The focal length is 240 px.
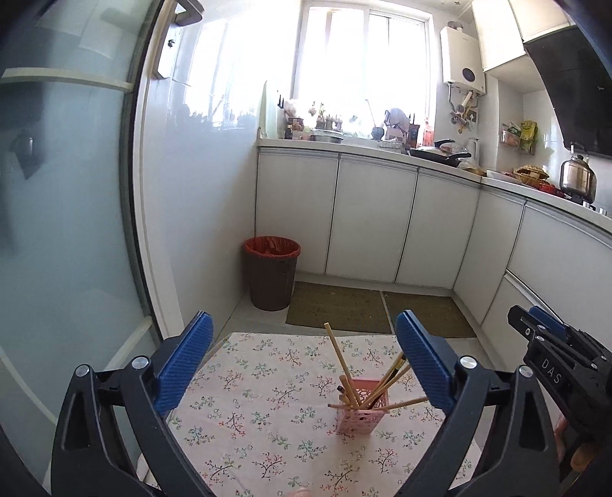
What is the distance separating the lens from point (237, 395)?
15.86 inches

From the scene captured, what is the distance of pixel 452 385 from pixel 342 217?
1127mm

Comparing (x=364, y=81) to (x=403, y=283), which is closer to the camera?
(x=403, y=283)

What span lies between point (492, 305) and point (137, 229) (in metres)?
1.27

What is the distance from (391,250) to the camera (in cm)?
119.6

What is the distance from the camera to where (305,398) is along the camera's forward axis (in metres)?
0.41

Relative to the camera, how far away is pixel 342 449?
0.30m

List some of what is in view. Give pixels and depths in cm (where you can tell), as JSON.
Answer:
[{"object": "glass door", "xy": [57, 229]}, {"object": "pink perforated holder", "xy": [362, 414], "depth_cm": 30.9}, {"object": "red liner", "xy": [273, 246], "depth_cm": 117.7}, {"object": "floral tablecloth", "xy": [264, 386], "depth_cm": 43.4}]

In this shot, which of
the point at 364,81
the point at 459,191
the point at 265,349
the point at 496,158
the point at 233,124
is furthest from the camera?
the point at 364,81

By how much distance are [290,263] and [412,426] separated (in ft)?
2.58

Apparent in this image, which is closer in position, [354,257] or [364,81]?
[354,257]

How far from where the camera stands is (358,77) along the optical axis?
4.642 ft

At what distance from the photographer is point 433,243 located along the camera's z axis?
3.775ft

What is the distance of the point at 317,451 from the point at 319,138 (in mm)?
1554

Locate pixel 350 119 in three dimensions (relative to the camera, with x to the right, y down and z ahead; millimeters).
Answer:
(320, -945, 1509)

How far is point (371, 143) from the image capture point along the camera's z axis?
148.4cm

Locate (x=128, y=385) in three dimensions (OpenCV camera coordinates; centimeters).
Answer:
(-5.8, 4.4, 5.0)

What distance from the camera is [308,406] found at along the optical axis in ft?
1.30
